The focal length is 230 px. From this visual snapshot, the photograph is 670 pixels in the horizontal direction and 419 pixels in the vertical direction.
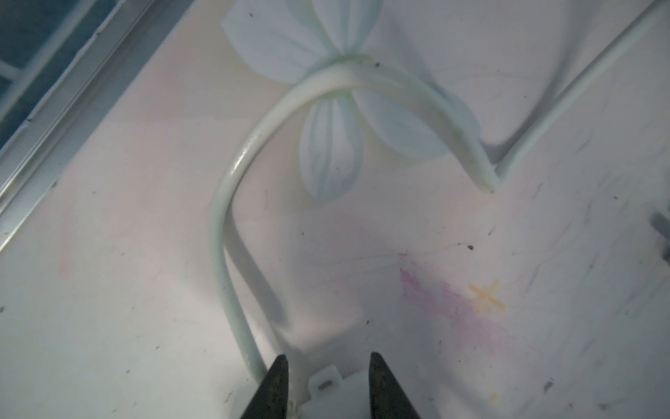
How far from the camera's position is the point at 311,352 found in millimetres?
115

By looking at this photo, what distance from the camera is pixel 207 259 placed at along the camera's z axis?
10.6 centimetres

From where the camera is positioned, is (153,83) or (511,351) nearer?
(153,83)

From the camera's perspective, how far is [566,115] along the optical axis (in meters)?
0.120

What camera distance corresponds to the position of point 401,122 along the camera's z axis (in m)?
0.111

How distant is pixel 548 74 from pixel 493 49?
0.103 feet

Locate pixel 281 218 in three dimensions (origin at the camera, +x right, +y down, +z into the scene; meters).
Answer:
(-0.020, -0.004, 0.108)

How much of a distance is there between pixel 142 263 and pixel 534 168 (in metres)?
0.193

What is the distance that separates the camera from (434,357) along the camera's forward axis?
0.124m

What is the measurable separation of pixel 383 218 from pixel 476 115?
2.60 inches

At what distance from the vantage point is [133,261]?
0.103 m

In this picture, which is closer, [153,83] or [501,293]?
[153,83]

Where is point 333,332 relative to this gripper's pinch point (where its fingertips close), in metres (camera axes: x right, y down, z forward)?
(0.004, -0.003, 0.022)

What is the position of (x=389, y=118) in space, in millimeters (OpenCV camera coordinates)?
(30, -48, 110)

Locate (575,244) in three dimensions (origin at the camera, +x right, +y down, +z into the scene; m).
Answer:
(0.136, 0.008, 0.128)

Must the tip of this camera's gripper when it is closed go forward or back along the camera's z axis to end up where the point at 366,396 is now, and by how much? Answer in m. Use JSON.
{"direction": "forward", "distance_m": 0.023}

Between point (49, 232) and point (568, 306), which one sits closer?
point (49, 232)

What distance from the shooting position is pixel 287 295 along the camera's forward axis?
0.366ft

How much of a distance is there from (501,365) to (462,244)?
6.8 cm

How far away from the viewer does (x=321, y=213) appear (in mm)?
110

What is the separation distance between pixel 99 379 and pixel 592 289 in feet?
0.837

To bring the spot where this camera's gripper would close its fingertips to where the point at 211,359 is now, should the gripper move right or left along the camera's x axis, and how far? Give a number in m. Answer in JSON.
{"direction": "left", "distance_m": 0.053}

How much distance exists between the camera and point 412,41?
4.25 inches

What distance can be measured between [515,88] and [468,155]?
39 mm

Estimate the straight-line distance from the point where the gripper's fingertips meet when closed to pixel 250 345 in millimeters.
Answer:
39
